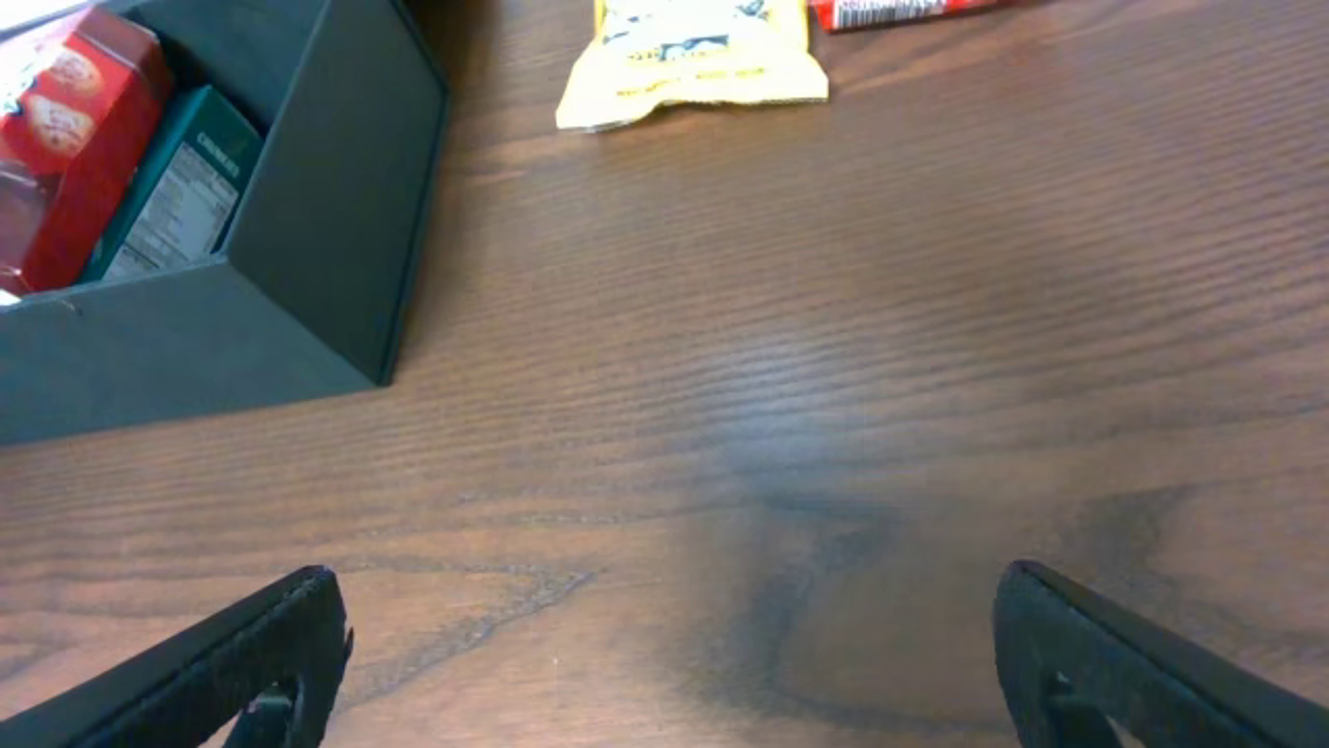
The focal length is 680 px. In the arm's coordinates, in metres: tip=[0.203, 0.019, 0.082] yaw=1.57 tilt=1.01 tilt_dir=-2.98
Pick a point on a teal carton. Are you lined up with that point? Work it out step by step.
Teal carton: pixel (173, 217)
Going straight down, the gripper lands at: (751, 697)
Offset right in the picture ≈ -0.240 m
Offset up in the picture ≈ 0.196 m
Picture right, in the arm's axes = (cos(yaw), sin(yaw)) = (cos(1.57), sin(1.57)) = (0.001, 1.000)
Picture up, in the arm's axes = (-sin(yaw), cos(yaw)) = (-1.000, 0.001)
Move = offset right × picture right + offset up × picture up = -0.240 × (0.001, 1.000) + 0.196 × (-1.000, 0.001) = (-0.196, -0.240) m
Goal = tip + move = (0.203, 0.019) + (-0.196, -0.240) = (0.007, -0.221) m
Distance to move = √((-0.196)² + (-0.240)²) = 0.310 m
Lined up (within 0.02 m)? 0.310 ≥ 0.02, so no
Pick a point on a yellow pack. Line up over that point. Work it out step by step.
Yellow pack: pixel (680, 50)
Going straight down, the gripper lands at: (751, 697)
Offset right in the picture ≈ -0.008 m
Offset up in the picture ≈ 0.238 m
Picture right, in the arm's axes = (cos(yaw), sin(yaw)) = (cos(1.57), sin(1.57)) = (0.001, 1.000)
Picture up, in the arm's axes = (-sin(yaw), cos(yaw)) = (-1.000, 0.001)
Move = offset right × picture right + offset up × picture up = -0.008 × (0.001, 1.000) + 0.238 × (-1.000, 0.001) = (-0.238, -0.008) m
Goal = tip + move = (0.203, 0.019) + (-0.238, -0.008) = (-0.035, 0.011) m
Distance to move = √((-0.238)² + (-0.008)²) = 0.238 m
Already lined up (within 0.02 m)? 0.238 ≥ 0.02, so no
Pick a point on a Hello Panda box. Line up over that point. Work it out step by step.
Hello Panda box: pixel (86, 75)
Going straight down, the gripper lands at: (751, 697)
Offset right in the picture ≈ -0.249 m
Offset up in the picture ≈ 0.231 m
Picture right, in the arm's axes = (cos(yaw), sin(yaw)) = (cos(1.57), sin(1.57)) = (0.001, 1.000)
Picture up, in the arm's axes = (-sin(yaw), cos(yaw)) = (-1.000, 0.001)
Move = offset right × picture right + offset up × picture up = -0.249 × (0.001, 1.000) + 0.231 × (-1.000, 0.001) = (-0.231, -0.249) m
Goal = tip + move = (0.203, 0.019) + (-0.231, -0.249) = (-0.028, -0.230) m
Distance to move = √((-0.231)² + (-0.249)²) = 0.340 m
Already lined up (within 0.02 m)? 0.340 ≥ 0.02, so no
